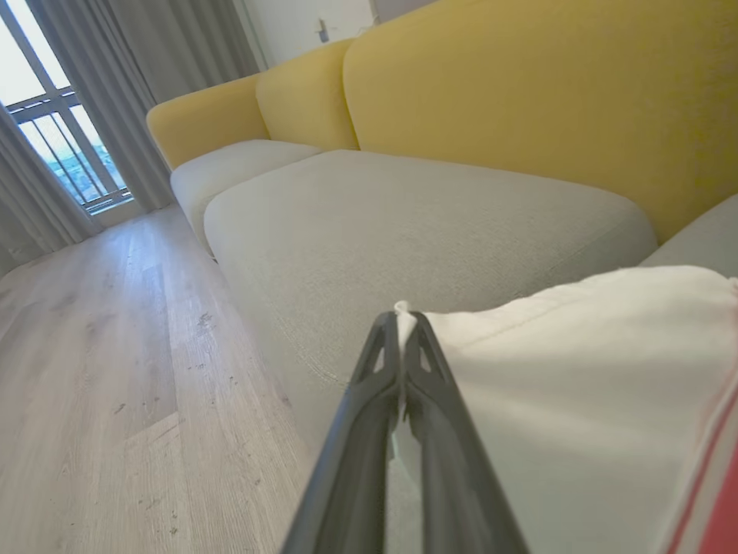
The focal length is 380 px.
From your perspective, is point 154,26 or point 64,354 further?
point 154,26

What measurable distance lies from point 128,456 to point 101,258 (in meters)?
1.861

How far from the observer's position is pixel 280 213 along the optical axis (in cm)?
83.0

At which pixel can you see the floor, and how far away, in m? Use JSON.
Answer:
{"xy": [62, 370], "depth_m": 1.292}

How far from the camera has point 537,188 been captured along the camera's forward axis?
0.614m

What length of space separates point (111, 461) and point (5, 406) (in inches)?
25.53

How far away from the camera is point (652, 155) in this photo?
1.750 ft

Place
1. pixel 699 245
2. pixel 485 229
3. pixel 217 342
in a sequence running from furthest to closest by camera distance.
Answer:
pixel 217 342 > pixel 485 229 > pixel 699 245

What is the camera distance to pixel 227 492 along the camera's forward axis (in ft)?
2.323

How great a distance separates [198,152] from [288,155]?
3.676 feet

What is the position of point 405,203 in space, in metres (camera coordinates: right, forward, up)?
(0.066, 0.673, 0.130)

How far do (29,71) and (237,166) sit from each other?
7.436 ft

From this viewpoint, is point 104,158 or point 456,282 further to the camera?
point 104,158

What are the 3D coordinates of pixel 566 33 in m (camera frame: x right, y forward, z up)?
(0.315, 0.578, 0.389)

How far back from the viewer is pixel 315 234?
0.672 m

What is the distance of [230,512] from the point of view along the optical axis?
0.668 m

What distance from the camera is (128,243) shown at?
244.0 cm

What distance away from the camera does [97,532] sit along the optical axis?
2.332 feet

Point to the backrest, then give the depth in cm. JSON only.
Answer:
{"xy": [562, 101], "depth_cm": 62.7}
